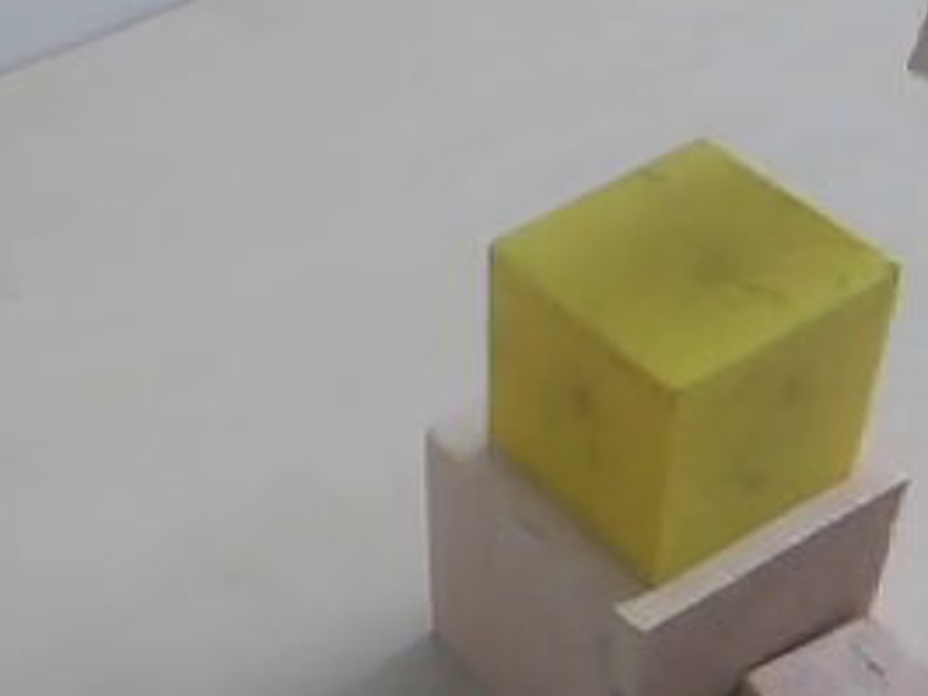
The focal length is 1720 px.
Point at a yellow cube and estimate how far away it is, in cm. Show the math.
Pixel: (688, 327)
Endpoints: (505, 455), (870, 247)
Size in pixels = √((870 - 505)² + (455 - 247)²) = 420 px
Physical size ≈ 9.1 cm
Distance = focal length × physical size / size in pixels = 1720 × 9.1 / 420 = 37.3 cm
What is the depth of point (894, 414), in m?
0.516
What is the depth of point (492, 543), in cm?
41.6
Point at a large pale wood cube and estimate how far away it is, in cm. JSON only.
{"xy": [618, 673], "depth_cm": 38.9}
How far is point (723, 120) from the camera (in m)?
0.616
